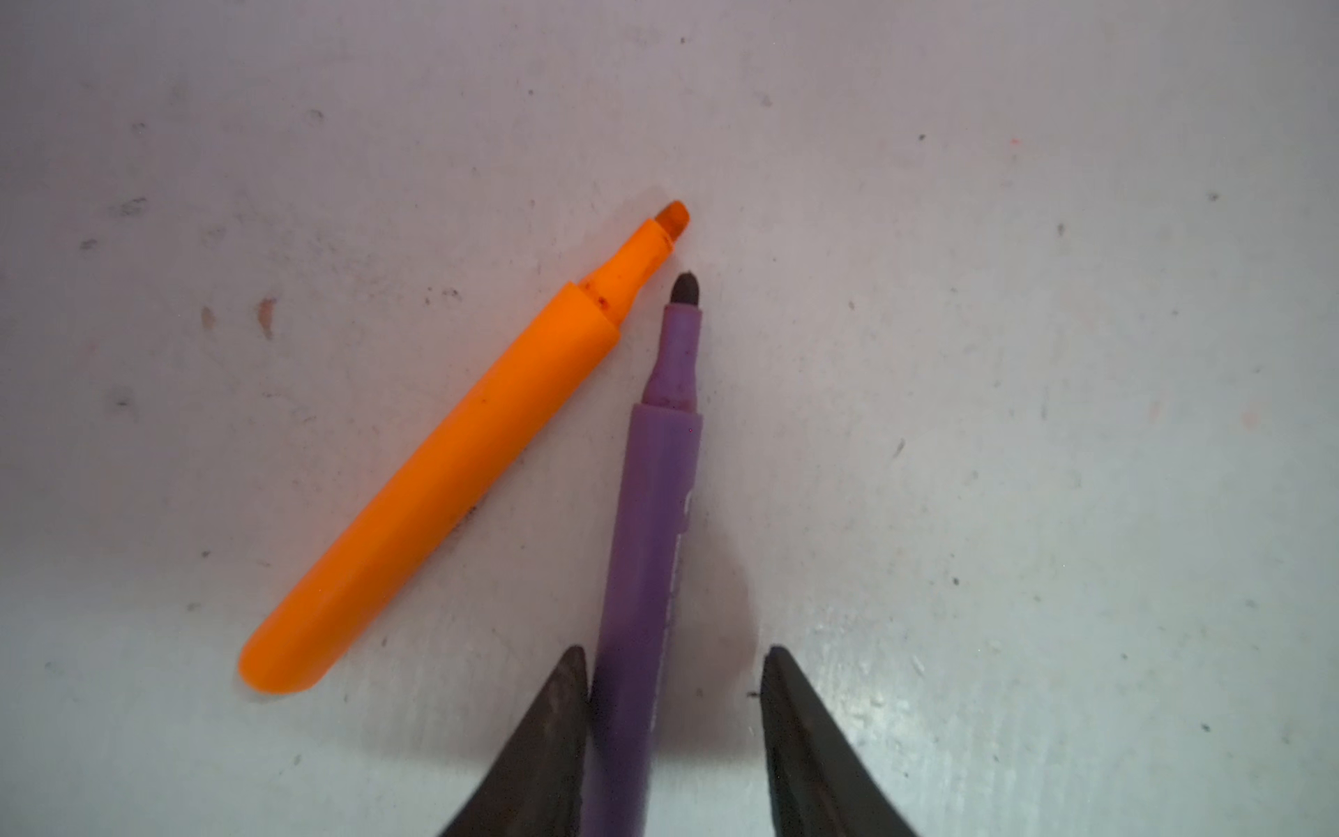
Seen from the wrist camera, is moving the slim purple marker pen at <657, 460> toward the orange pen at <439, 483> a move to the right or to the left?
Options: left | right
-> left
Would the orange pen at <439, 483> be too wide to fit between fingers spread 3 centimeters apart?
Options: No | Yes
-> No
